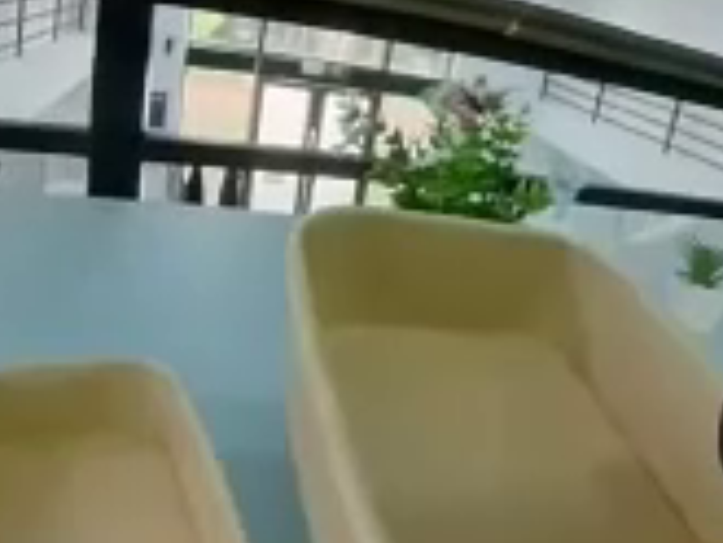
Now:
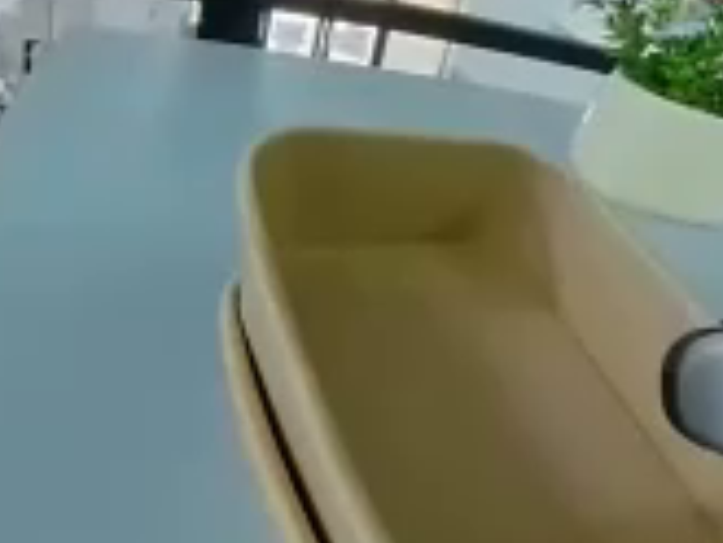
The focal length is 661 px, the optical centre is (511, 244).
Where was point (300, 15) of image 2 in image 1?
[175, 164]
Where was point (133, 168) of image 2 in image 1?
out of view
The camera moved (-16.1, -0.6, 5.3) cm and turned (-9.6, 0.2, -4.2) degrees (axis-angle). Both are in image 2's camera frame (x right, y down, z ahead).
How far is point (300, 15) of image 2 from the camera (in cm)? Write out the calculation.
Match in image 1: (175, 164)
Lens distortion: too large to triangulate
Depth by eye ~ 61.7 cm
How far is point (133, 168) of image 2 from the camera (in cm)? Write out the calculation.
Match in image 1: out of view, so can't triangulate
Depth by eye ~ 29.9 cm
